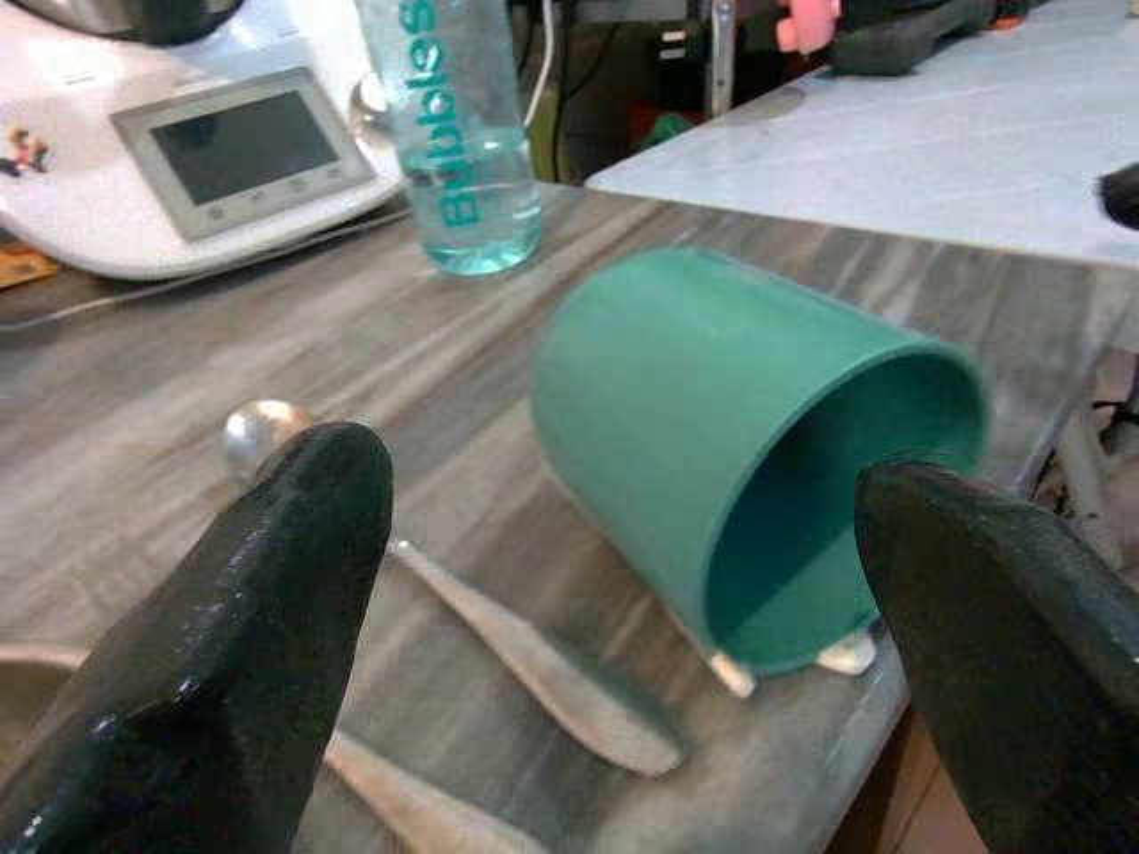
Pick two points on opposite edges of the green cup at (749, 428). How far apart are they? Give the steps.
Physical size ≈ 7.7 cm
Edge pixels: (674, 614), (806, 289)
Apparent size = √((806 − 674)² + (614 − 289)²) = 351 px
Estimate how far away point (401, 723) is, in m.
0.174
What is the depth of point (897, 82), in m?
0.615
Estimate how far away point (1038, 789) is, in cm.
6.4
